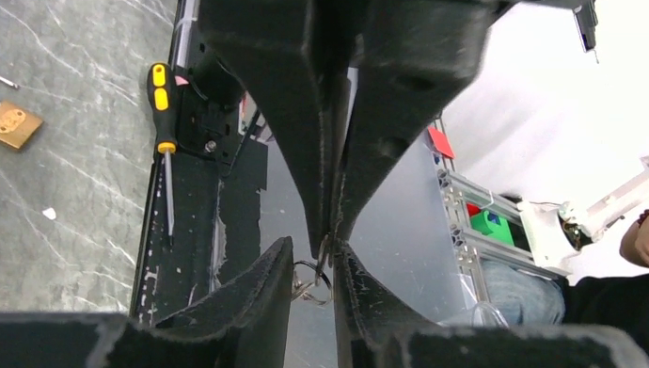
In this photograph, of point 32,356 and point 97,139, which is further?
point 97,139

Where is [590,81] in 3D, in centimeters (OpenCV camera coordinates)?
(83.3, -32.1, 126.4)

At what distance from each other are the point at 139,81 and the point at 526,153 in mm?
1452

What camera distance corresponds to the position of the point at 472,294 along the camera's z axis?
0.675 meters

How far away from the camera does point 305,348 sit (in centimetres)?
42.2

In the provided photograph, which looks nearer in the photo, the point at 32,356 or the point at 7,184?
the point at 32,356

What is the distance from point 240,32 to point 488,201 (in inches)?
33.40

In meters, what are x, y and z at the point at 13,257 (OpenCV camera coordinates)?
(-0.233, 0.055, 0.301)

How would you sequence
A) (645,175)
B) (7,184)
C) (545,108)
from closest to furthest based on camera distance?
(7,184), (645,175), (545,108)

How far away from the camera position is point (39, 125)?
1.132 ft

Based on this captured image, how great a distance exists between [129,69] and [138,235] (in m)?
0.190

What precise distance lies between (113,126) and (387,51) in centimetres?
39.7

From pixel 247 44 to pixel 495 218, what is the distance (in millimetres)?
862

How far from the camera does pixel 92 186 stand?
0.361 m

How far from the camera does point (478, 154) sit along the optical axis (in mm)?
1534

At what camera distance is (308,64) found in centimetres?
7.6

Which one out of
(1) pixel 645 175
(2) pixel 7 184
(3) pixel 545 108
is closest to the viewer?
(2) pixel 7 184

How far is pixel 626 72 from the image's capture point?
1.230 m

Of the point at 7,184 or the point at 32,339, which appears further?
the point at 7,184

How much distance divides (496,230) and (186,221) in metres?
0.648

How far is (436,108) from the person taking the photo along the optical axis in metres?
0.086

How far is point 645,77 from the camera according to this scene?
1.236 metres

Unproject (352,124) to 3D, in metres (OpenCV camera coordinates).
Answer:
(0.007, -0.015, 0.102)
